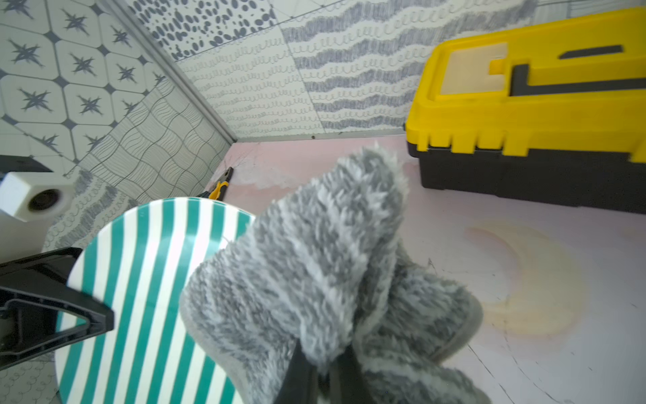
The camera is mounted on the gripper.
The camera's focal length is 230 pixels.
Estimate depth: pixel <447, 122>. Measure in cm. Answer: Pixel <447, 122> sits about 29 cm away.
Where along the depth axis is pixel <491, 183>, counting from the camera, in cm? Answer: I'd estimate 35 cm.
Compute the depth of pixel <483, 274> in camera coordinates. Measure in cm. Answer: Approximately 33 cm.
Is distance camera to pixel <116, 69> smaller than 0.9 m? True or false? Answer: true
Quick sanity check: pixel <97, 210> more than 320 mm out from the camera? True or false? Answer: true
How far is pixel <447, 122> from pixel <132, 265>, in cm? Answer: ~36 cm
